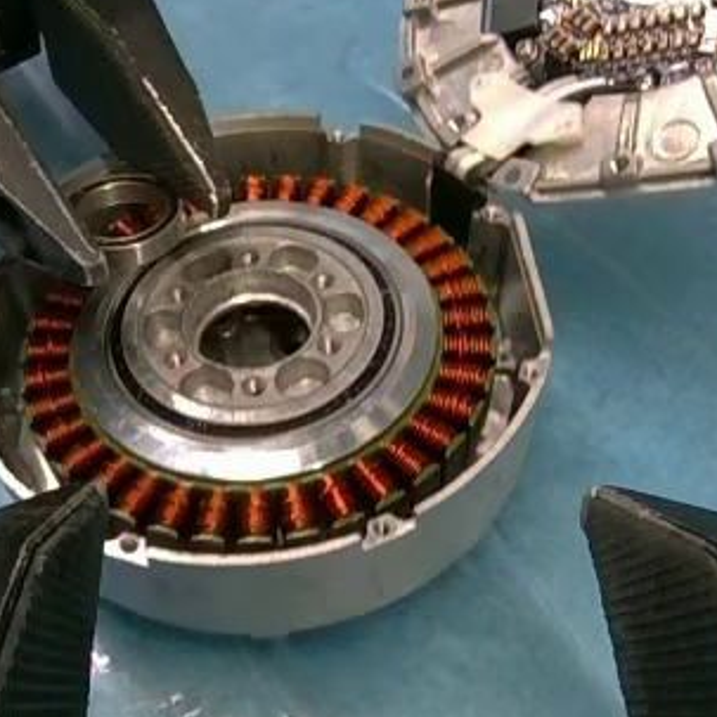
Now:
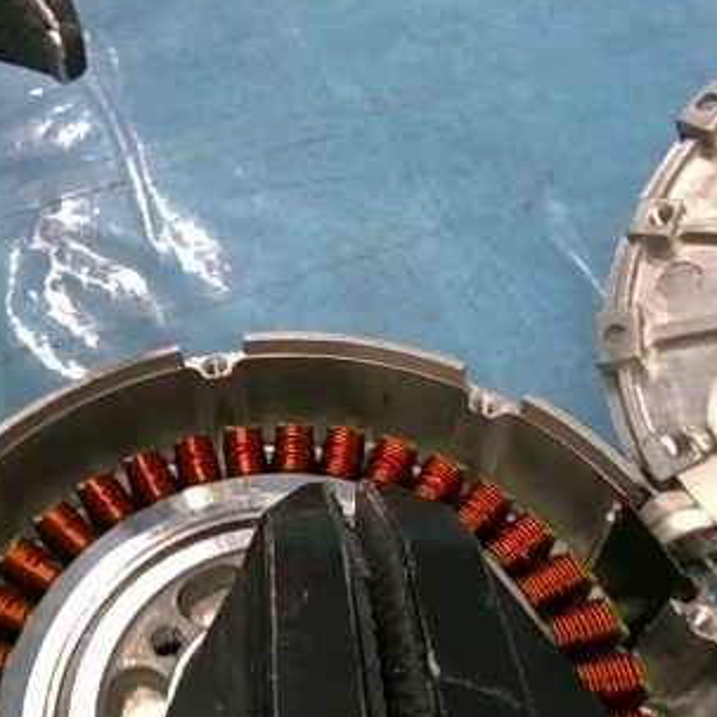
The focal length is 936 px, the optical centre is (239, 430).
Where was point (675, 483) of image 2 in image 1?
[460, 143]
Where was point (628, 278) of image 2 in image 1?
[410, 39]
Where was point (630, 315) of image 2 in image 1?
[414, 60]
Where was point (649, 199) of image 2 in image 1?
out of view
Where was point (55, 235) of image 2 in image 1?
out of view
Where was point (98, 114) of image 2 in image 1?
out of view
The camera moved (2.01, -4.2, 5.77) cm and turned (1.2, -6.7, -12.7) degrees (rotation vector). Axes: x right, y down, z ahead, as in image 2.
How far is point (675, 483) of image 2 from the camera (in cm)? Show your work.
In image 1: (460, 143)
Lens distortion: small
Without the rotation = (460, 143) rotated by (-1.2, 6.7, 12.7) degrees = (635, 223)
Parallax in y = 223 - 483 = -260 px
Pixels from centre = 223 - 430 = -207 px
Depth = (focal length * move down - pixels from centre * move ahead) / parallax = (936 * (-4.2) - (-207) * 5.77) / (-260) = (-3931.2 - (-1194.39)) / (-260) = -2736.81 / (-260) = 10.5 cm
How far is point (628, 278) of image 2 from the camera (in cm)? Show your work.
In image 1: (410, 39)
Lens distortion: small
Without the rotation = (410, 39) rotated by (-1.2, 6.7, 12.7) degrees = (606, 109)
Parallax in y = 109 - 278 = -169 px
Pixels from centre = 109 - 430 = -321 px
Depth = (focal length * move down - pixels from centre * move ahead) / parallax = (936 * (-4.2) - (-321) * 5.77) / (-169) = (-3931.2 - (-1852.17)) / (-169) = -2079.03 / (-169) = 12.3 cm
